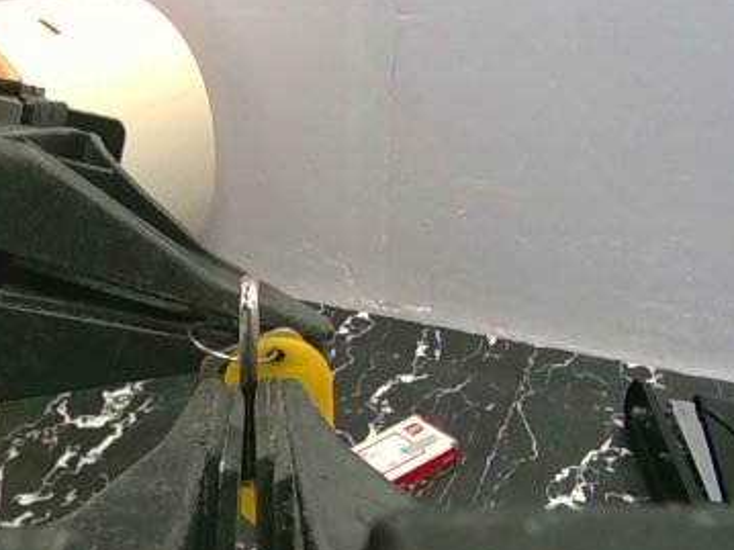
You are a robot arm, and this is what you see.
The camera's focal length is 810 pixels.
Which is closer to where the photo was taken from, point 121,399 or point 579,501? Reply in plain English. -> The nearer one is point 579,501.
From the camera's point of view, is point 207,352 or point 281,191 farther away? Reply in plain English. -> Point 281,191 is more distant.
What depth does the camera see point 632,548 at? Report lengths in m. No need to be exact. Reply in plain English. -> Its depth is about 0.03 meters.
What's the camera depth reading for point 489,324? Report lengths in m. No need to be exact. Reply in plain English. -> Looks like 0.64 meters.
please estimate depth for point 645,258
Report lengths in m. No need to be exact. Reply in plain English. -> The depth is 0.59 meters.
